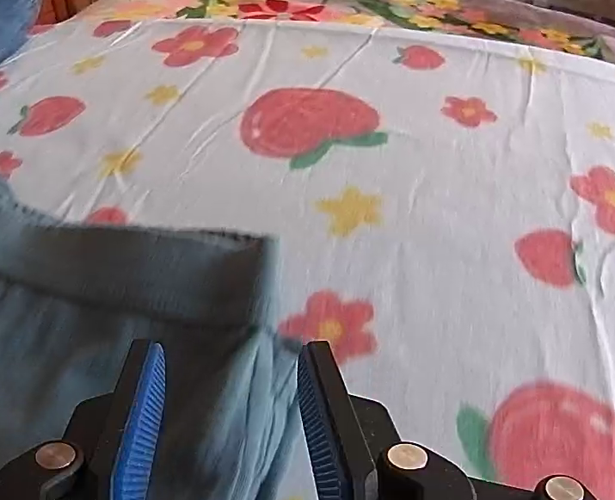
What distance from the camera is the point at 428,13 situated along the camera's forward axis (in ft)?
4.06

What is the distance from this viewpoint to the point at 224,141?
299mm

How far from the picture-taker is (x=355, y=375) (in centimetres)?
19.5

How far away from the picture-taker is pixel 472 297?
220 millimetres

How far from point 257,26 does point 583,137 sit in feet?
0.86

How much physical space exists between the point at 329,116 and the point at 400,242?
0.11 meters

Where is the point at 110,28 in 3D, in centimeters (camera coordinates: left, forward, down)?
(16.8, 43.9, -19.4)

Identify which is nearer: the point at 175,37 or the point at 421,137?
the point at 421,137

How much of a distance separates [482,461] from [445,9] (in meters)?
1.30

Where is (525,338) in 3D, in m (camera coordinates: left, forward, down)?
(-0.086, 0.205, 0.034)

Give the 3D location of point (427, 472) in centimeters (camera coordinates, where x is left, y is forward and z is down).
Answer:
(-1.9, 7.8, 3.3)

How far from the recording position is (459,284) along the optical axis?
225 mm

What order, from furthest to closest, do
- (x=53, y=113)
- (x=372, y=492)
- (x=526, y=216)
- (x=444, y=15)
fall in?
(x=444, y=15) > (x=53, y=113) > (x=526, y=216) > (x=372, y=492)

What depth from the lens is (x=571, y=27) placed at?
1237mm

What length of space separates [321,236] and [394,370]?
0.07m

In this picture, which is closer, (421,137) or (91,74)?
(421,137)

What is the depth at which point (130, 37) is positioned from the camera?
1.373 ft

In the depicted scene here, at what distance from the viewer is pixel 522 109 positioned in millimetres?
325

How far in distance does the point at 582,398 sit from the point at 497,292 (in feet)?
0.19

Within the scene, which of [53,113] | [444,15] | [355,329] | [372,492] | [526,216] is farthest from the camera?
[444,15]

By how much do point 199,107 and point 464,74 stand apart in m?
0.18

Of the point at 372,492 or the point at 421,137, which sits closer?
the point at 372,492

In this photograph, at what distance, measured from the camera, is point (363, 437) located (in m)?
0.09
